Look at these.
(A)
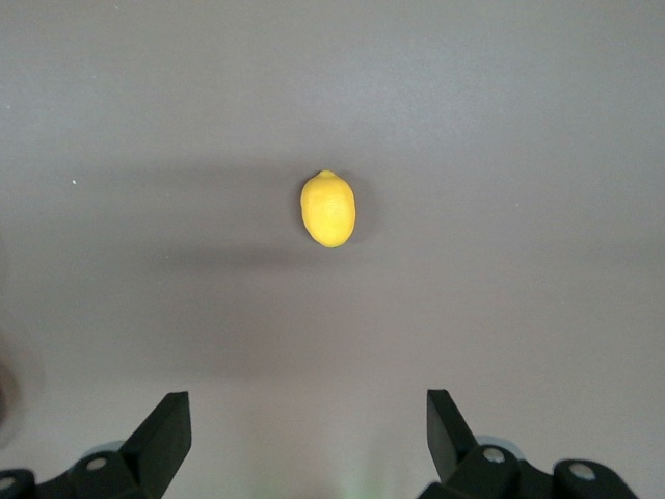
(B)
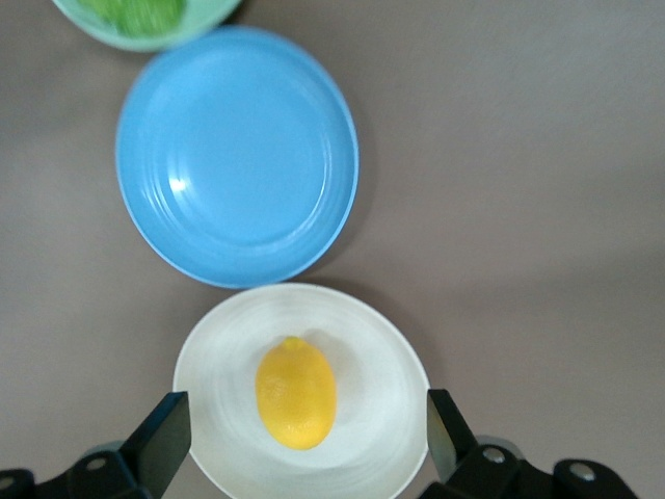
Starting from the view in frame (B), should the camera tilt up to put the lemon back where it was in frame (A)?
no
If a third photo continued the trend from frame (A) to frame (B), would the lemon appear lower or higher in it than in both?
lower
